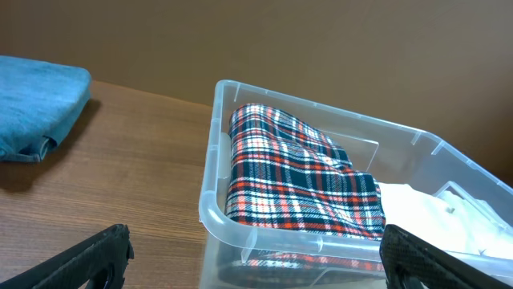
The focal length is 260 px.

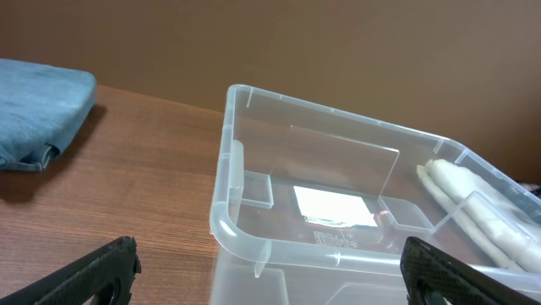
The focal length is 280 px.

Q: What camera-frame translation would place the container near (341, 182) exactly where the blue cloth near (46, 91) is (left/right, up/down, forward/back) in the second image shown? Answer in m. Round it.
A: left: 0.43, up: 0.14, back: 0.08
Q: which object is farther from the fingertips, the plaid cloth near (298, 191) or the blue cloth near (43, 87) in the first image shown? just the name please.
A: blue cloth
